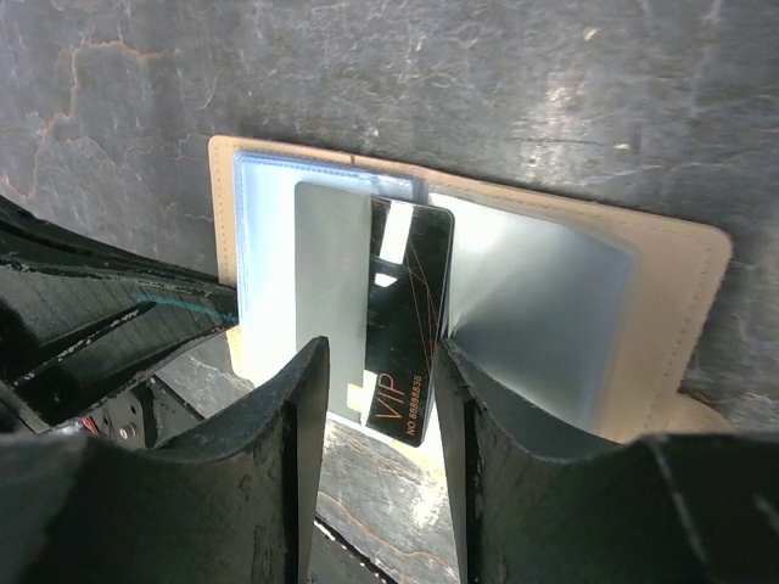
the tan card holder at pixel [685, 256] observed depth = 11 cm
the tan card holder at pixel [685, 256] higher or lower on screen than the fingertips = Higher
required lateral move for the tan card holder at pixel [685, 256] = Right
